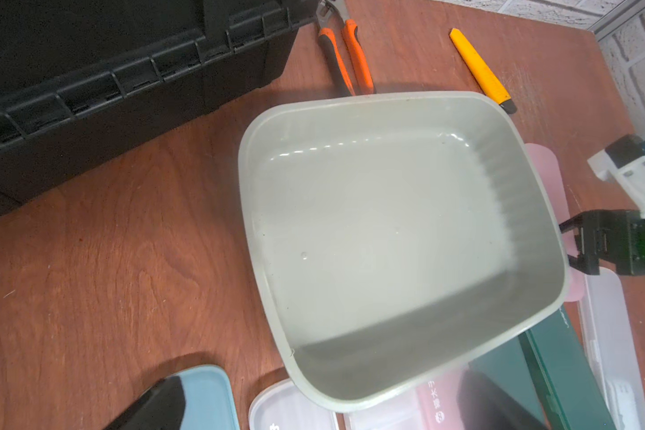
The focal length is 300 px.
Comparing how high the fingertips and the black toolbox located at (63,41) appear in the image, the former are lower.
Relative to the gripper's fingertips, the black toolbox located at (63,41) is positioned 0.143 meters left, 0.095 meters up and 0.123 meters forward.
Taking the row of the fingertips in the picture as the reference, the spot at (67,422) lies below it.
